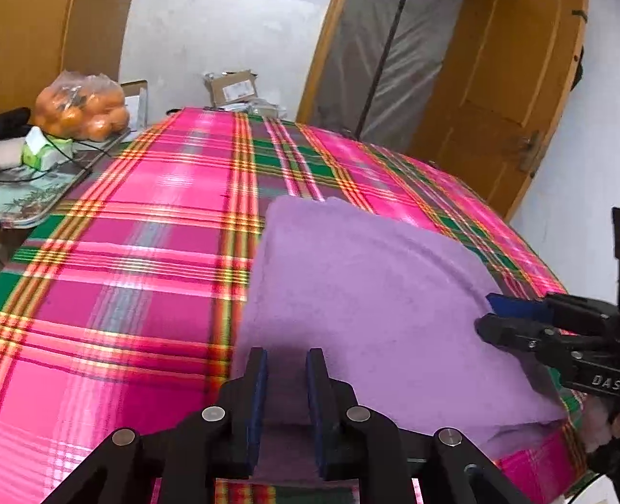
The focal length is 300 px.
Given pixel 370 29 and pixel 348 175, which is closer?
pixel 348 175

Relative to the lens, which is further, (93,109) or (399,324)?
(93,109)

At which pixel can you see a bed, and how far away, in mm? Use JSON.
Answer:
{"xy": [138, 247], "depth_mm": 190}

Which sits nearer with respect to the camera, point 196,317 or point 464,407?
point 464,407

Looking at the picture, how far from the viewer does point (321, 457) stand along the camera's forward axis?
6.2 centimetres

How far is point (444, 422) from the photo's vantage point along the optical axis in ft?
0.383

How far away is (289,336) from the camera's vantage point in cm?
13.3

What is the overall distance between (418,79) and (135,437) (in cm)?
208.0

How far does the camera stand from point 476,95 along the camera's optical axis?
3.986ft

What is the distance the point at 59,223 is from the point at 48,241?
0.085 feet

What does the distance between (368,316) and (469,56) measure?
1.828 metres

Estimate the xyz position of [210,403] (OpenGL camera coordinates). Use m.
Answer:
(-0.047, -0.071, -0.122)

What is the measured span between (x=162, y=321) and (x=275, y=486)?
107 mm

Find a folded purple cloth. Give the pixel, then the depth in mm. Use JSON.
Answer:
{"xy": [369, 296], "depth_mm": 163}

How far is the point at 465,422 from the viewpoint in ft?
0.388

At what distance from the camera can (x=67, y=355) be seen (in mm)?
110

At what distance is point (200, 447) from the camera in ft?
0.185

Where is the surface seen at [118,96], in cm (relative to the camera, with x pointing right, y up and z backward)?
(-55.4, 48.5, -66.4)

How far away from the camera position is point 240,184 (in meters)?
0.310
